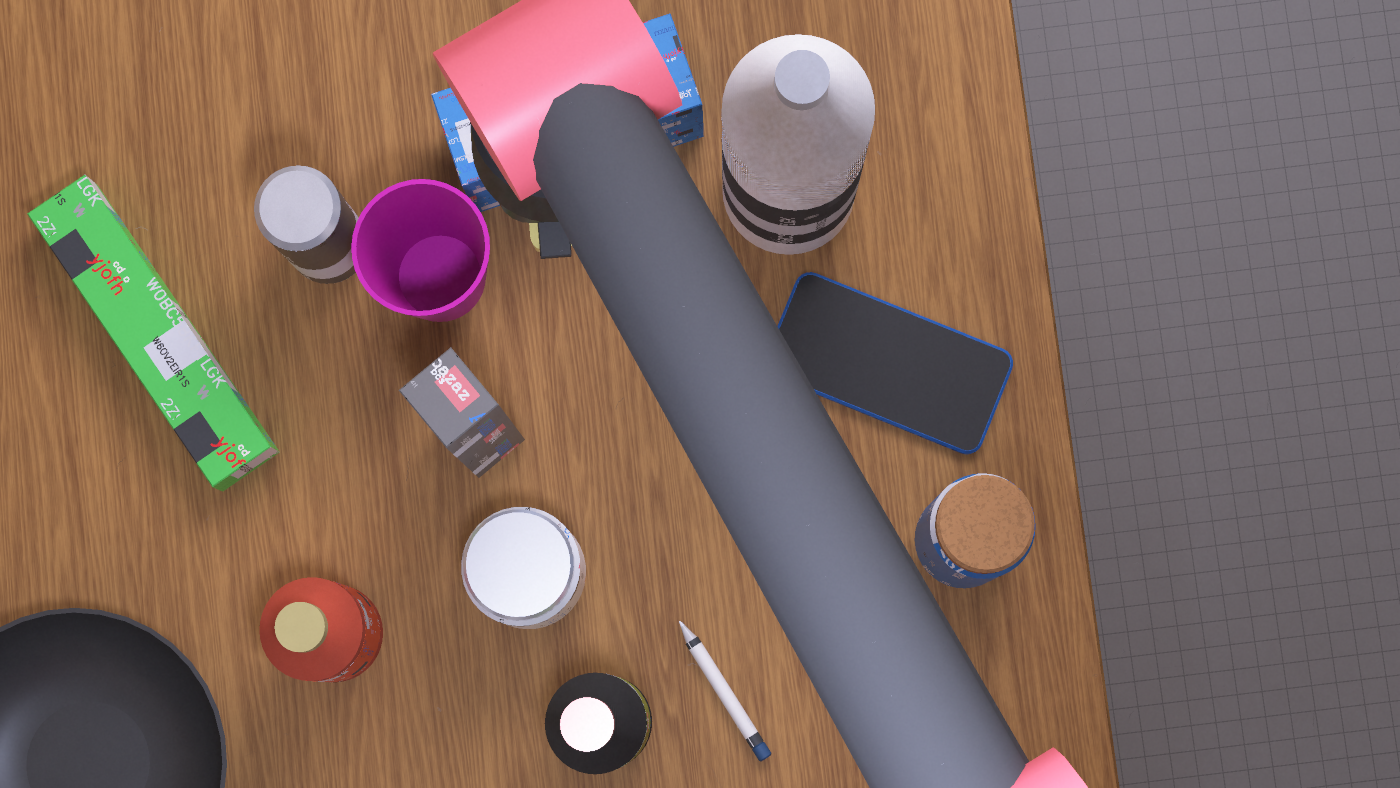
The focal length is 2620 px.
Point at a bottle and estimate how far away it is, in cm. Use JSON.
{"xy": [794, 142], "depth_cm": 146.6}
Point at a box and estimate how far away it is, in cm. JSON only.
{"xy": [153, 333], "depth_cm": 168.8}
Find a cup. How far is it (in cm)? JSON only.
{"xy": [422, 250], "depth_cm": 172.6}
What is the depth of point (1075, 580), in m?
1.700
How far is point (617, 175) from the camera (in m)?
1.014
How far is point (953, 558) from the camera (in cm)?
155.0
